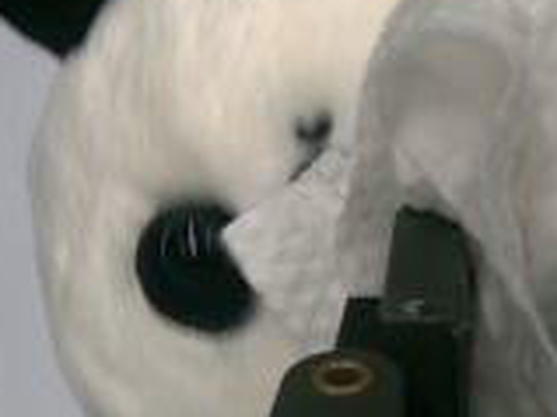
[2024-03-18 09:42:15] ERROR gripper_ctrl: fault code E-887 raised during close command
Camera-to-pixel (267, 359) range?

About 105 millimeters.

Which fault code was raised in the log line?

The log line gives the fault code E-887.

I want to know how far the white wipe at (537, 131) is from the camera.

About 74 millimeters.

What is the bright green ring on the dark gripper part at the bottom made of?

The ring isn't green; it is a gold or brass colour, and it looks like metal.

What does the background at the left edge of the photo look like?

It is a plain, pale grey area with nothing else clearly visible on it.

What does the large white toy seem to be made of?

It seems to be made of soft, plush fabric with short fur.

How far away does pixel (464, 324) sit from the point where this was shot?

About 71 millimeters.

